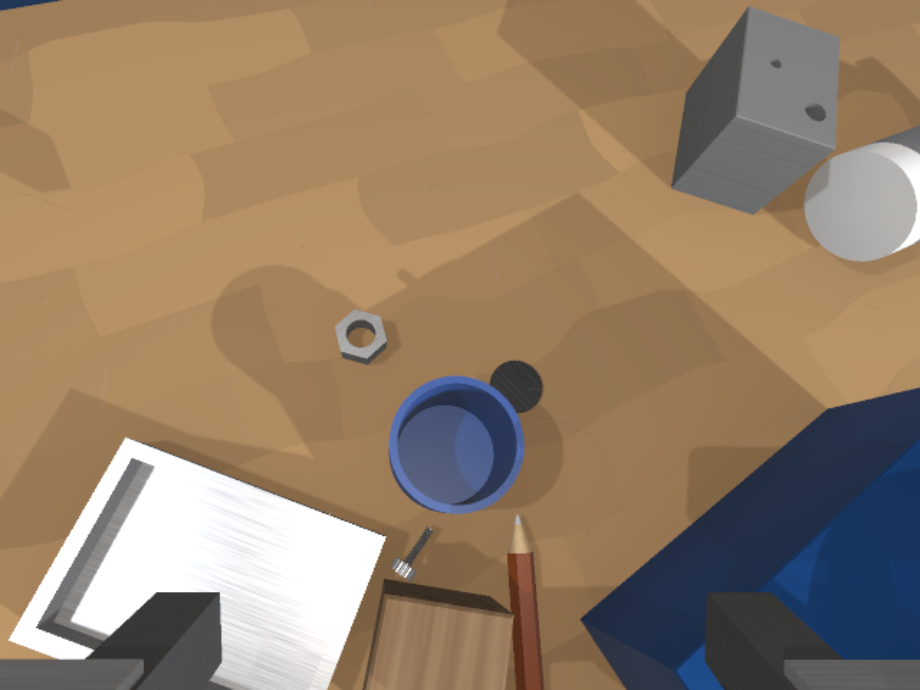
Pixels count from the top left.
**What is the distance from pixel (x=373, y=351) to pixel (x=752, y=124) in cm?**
18.8 cm

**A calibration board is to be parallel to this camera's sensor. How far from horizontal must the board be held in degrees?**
19°

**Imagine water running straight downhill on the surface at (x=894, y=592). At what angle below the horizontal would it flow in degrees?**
0°

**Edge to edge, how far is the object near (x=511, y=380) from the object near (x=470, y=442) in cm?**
0.8 cm

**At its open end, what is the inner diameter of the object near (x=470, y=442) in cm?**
4.2 cm

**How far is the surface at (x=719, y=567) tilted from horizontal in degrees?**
90°

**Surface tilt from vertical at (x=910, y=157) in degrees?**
74°

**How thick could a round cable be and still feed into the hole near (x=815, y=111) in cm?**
1.0 cm

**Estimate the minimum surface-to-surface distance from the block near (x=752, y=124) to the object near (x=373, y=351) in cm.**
16.8 cm

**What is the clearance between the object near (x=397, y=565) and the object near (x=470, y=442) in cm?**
0.6 cm

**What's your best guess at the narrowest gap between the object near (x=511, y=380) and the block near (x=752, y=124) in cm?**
12.7 cm

